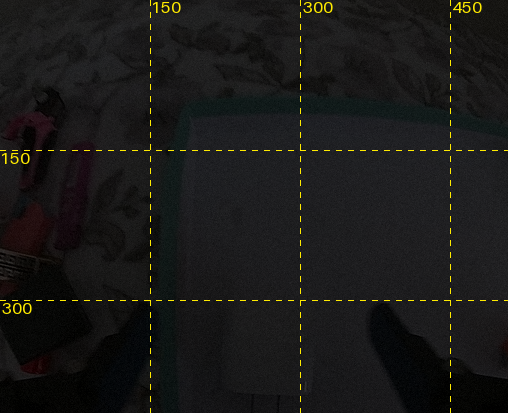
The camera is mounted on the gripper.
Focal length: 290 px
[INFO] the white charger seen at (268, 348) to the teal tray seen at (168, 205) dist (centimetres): 8.3
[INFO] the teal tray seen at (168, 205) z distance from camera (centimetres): 14.2
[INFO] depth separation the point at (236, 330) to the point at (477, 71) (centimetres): 11.6
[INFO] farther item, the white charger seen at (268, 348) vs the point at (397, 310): point at (397, 310)
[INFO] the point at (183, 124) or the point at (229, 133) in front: point at (183, 124)
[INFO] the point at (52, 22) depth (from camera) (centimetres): 30.1
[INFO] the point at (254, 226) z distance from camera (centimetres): 16.5
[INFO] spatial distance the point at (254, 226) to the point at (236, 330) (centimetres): 6.4
